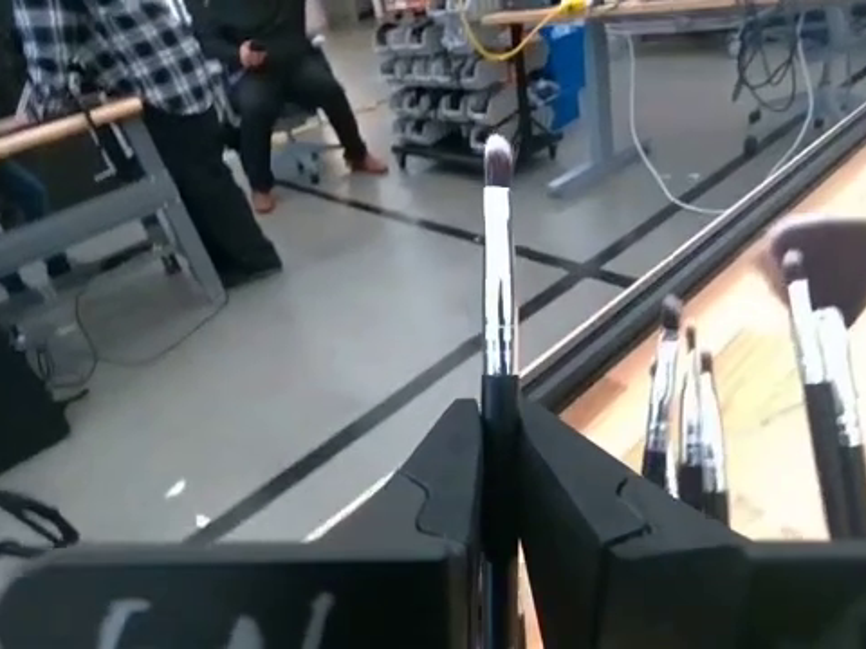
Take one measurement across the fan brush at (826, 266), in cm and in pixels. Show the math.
Real size ≈ 2.6 cm
Edges: (812, 304), (846, 216)
Size in the image = √((846 − 812)² + (304 − 216)²) = 94 px
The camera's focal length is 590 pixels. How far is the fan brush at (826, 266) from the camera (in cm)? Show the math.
Depth = focal length × real size ÷ size in the image = 590 × 2.6 ÷ 94 = 16.3 cm
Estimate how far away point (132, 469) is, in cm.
162.3
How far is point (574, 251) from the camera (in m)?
2.172
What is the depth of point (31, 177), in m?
2.046
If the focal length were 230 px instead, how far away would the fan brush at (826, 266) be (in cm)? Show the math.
Depth = focal length × real size ÷ size in the image = 230 × 2.6 ÷ 94 = 6.4 cm
